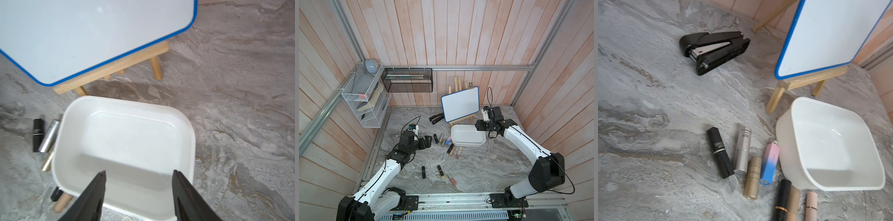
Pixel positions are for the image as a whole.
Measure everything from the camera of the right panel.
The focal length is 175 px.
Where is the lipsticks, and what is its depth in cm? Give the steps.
Location: (720, 151)
Edges: (710, 128), (729, 176)
Apparent size = sqrt((729 - 710)^2 + (176 - 128)^2) = 52 px
Real size: about 7.4 cm
Distance = focal length * real size / apparent size = 175 * 7.4 / 52 = 24.9 cm
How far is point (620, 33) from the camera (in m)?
0.277
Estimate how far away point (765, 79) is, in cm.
39.8
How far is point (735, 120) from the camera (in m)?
0.320
